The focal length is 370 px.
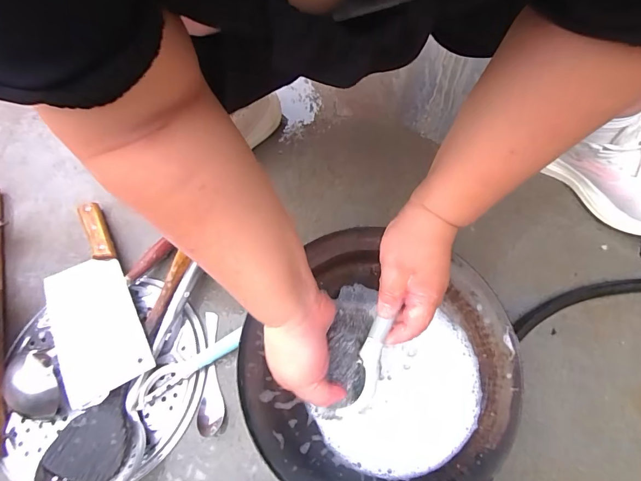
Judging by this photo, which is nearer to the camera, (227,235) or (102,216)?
(227,235)

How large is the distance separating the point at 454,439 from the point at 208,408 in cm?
30.4

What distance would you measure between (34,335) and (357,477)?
0.489m

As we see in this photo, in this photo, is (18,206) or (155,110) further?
(18,206)

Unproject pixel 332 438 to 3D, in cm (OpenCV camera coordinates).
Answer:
(1.5, 23.9, 45.2)

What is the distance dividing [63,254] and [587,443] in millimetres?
797

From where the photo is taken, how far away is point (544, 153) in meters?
0.289

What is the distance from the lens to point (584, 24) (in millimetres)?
228

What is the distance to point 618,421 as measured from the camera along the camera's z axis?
1.515 ft

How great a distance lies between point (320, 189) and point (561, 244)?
0.382m

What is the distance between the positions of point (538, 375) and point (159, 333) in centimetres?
50.8

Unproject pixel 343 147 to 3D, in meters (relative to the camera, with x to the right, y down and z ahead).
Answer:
(0.042, -0.167, 0.673)

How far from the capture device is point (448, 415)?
0.452 meters

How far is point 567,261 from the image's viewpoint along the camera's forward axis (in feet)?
1.808

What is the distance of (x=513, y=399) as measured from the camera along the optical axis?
0.416 m

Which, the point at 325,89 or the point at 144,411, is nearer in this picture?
the point at 144,411

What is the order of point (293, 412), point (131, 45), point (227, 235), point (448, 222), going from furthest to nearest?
point (293, 412)
point (448, 222)
point (227, 235)
point (131, 45)

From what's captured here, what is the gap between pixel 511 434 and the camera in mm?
403

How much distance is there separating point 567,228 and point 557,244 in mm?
32

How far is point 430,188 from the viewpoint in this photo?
1.125ft

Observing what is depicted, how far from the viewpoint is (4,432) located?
487mm

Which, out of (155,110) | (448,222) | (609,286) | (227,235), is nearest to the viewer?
(155,110)

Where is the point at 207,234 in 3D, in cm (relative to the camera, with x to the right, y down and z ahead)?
(-8.5, -0.5, 28.0)
